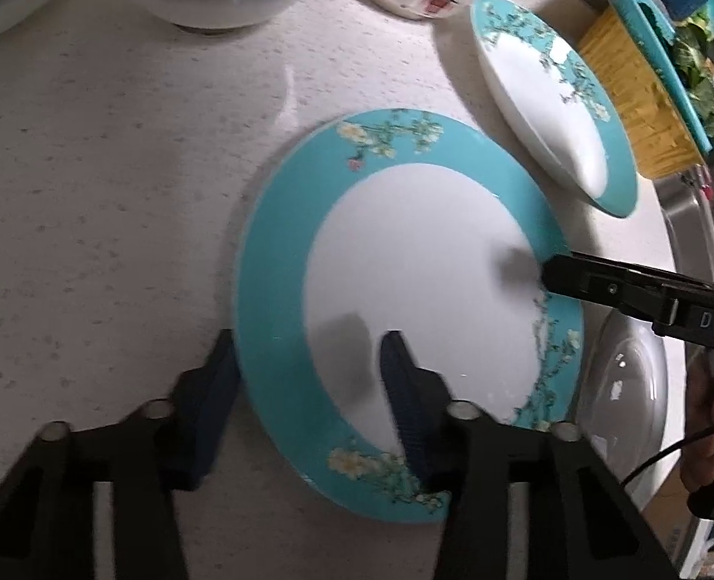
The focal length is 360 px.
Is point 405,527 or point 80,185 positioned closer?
point 80,185

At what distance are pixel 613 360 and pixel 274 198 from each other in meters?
0.238

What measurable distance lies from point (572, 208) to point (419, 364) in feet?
0.576

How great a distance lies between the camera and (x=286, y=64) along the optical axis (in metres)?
0.156

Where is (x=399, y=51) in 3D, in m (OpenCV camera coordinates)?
(0.031, -0.145, 0.189)

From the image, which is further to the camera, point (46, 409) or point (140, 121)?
point (140, 121)

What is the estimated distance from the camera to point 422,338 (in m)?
0.156

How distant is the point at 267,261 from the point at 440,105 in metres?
0.143

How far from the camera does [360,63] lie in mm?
174

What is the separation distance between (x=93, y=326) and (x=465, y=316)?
158 millimetres

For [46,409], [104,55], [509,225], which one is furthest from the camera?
[509,225]

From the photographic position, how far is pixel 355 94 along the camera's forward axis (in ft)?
0.552

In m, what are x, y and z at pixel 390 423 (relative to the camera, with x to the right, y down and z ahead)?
(0.015, 0.054, 0.141)

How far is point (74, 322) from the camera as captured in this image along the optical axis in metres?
0.104

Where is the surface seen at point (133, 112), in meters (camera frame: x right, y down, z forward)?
(-0.096, -0.076, 0.123)

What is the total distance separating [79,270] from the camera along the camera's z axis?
0.351 feet

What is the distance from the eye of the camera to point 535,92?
9.53 inches

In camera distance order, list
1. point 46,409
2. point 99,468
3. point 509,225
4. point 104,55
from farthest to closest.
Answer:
point 509,225 > point 104,55 > point 46,409 > point 99,468

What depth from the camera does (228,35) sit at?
0.146 meters

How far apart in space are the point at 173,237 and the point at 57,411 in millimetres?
84

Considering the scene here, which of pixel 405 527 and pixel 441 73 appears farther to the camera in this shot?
pixel 441 73

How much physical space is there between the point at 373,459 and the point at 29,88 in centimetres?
23.3

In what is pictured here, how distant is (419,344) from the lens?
15.4 cm
